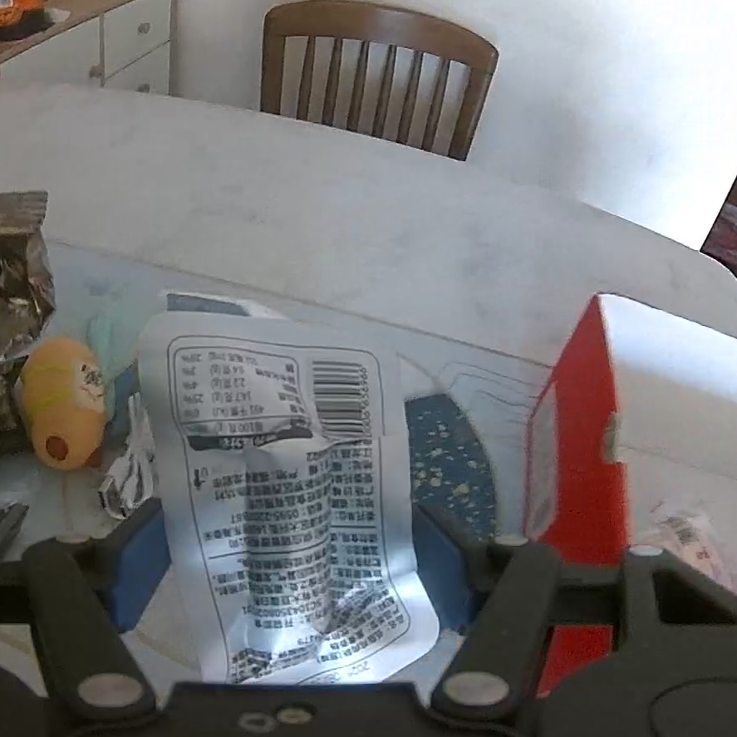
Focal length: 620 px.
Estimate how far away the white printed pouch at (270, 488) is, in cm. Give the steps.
True size ≈ 5.7 cm
Endpoints: (163, 506), (409, 466)
Size in the image = √((409 − 163)² + (506 − 466)²) = 249 px
Depth = focal length × true size / size in the image = 620 × 5.7 / 249 = 14.2 cm
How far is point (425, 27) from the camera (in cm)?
101.2
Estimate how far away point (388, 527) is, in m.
0.139
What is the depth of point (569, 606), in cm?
8.7
